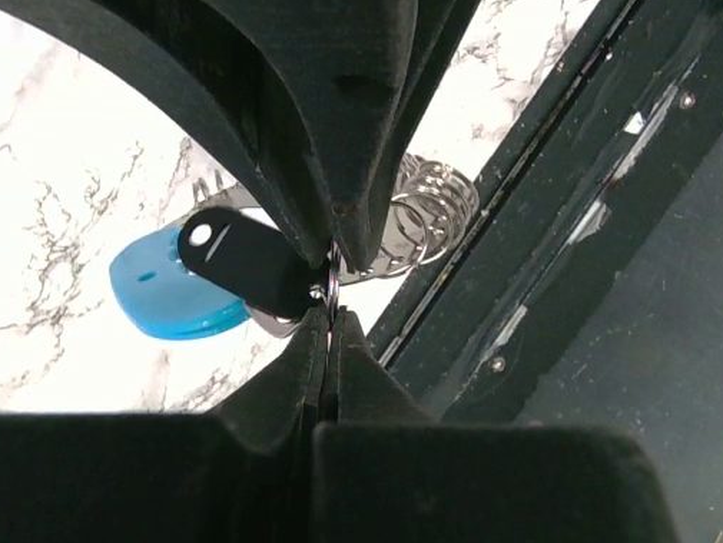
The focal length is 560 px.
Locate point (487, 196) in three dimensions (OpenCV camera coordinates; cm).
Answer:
(8.9, -5.3, 39.6)

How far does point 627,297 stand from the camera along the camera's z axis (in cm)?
45.2

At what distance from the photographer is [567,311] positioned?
0.44 meters

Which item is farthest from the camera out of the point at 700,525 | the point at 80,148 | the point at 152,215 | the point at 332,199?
the point at 700,525

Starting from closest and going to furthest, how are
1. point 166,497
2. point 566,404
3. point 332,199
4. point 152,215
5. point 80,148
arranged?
point 166,497 < point 332,199 < point 80,148 < point 152,215 < point 566,404

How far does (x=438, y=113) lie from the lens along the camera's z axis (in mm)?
361

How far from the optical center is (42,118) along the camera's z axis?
0.988 feet

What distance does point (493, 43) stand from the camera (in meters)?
0.35

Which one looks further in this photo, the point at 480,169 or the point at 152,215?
the point at 480,169

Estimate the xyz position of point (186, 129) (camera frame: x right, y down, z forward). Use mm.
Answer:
(-30, -25, 96)

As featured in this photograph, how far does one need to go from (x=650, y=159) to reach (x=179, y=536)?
0.45m

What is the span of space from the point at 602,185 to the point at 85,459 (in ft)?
1.42

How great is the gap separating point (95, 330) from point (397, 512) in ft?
1.18

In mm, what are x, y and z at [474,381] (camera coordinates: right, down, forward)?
(88, 85, 439)

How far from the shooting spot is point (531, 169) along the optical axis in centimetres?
39.6

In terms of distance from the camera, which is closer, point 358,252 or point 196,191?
point 358,252

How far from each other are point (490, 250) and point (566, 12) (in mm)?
166

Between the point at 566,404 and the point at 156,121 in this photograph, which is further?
the point at 566,404

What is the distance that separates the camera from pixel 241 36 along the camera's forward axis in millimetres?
87

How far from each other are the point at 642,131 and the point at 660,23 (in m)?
0.07

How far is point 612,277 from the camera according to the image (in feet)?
1.45

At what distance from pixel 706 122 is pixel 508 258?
0.18 meters

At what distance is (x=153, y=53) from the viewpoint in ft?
0.24
